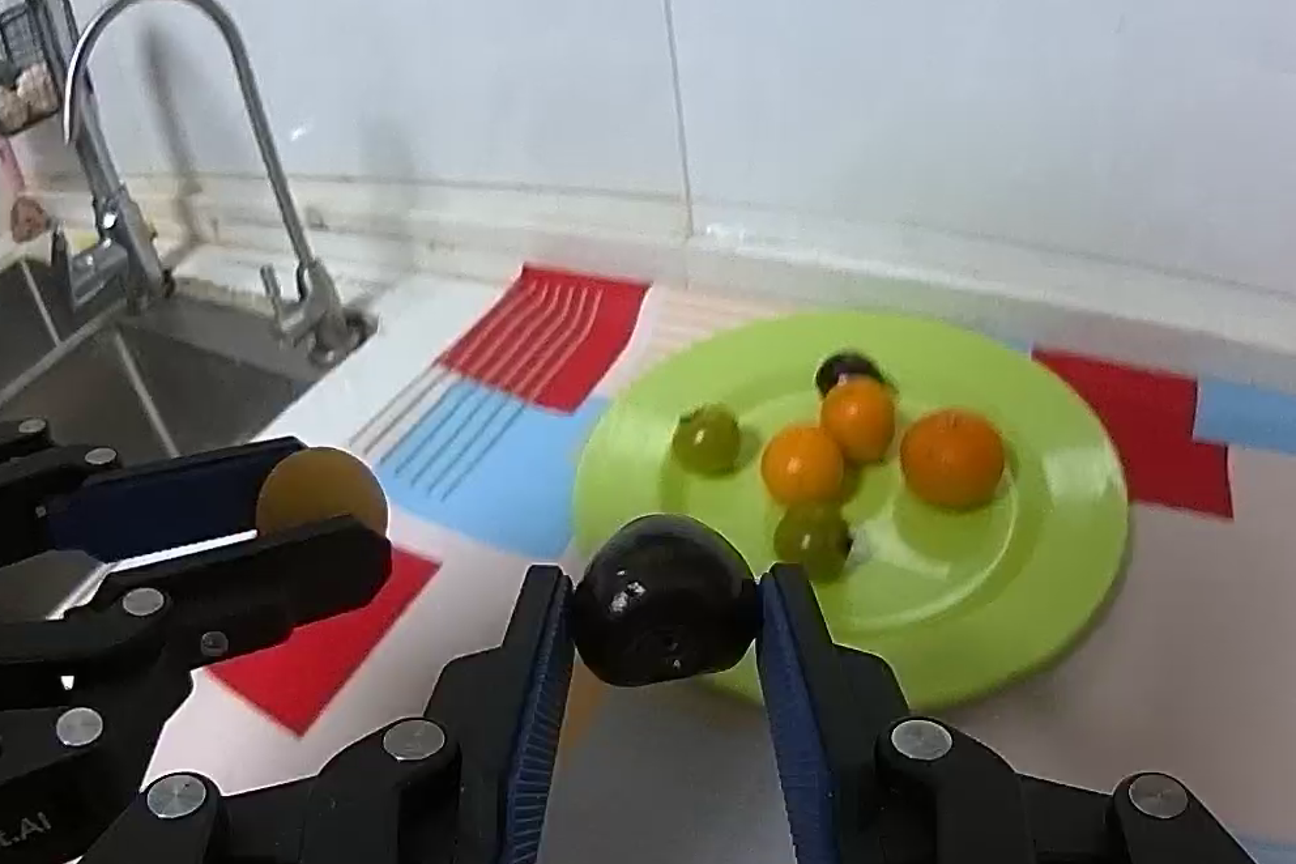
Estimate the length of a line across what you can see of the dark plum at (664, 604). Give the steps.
Physical size ~ 2.6 cm
Edge pixels: (649, 515), (677, 681)
Size in the image = sqrt((677 - 649)**2 + (681 - 515)**2) = 168 px
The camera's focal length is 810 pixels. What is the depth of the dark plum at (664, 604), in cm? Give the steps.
Depth = focal length * physical size / size in the image = 810 * 2.6 / 168 = 12.5 cm
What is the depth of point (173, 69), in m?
0.570
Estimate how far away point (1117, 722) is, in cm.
22.0
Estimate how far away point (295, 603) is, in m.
0.122
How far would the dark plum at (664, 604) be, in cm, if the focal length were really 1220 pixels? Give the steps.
Depth = focal length * physical size / size in the image = 1220 * 2.6 / 168 = 18.9 cm
